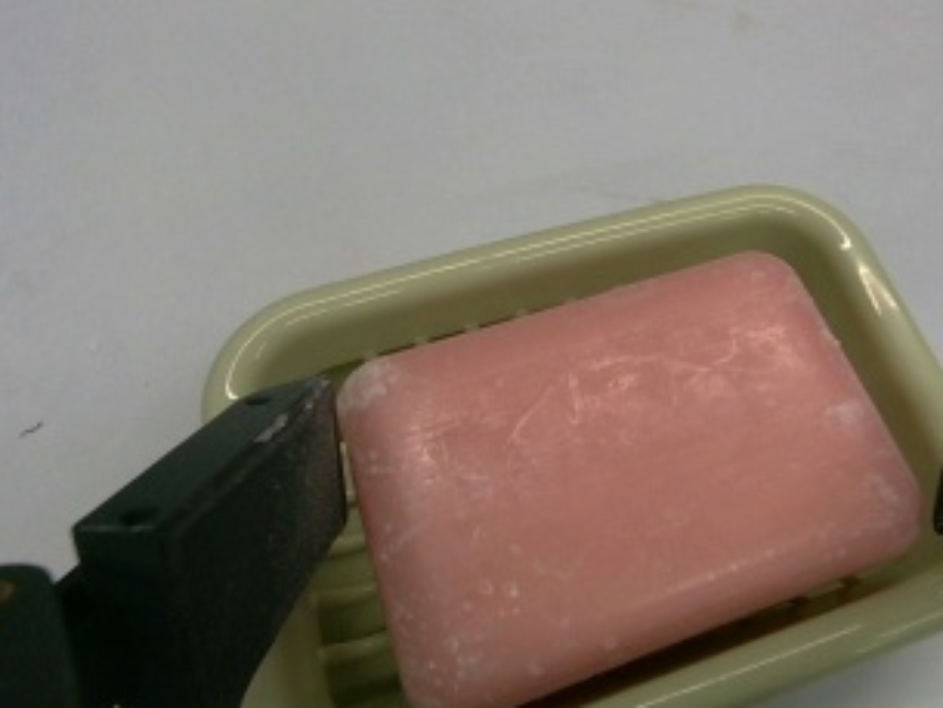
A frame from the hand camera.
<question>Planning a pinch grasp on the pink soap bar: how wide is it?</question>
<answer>50 mm.</answer>
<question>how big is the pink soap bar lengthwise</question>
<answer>73 mm.</answer>
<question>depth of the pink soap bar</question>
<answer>92 mm.</answer>
